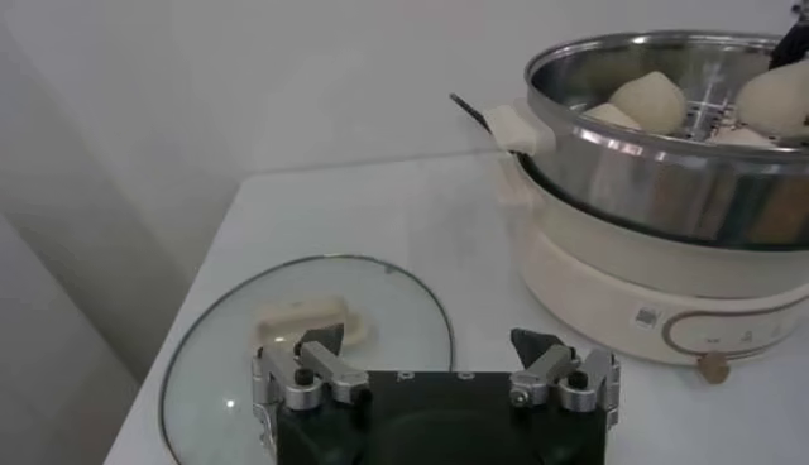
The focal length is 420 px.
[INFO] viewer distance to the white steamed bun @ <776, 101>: 34.7 cm
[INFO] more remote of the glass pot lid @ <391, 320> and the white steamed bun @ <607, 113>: the glass pot lid
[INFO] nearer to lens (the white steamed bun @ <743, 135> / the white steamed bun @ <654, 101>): the white steamed bun @ <743, 135>
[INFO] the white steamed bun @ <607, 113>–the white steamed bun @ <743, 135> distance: 11.2 cm
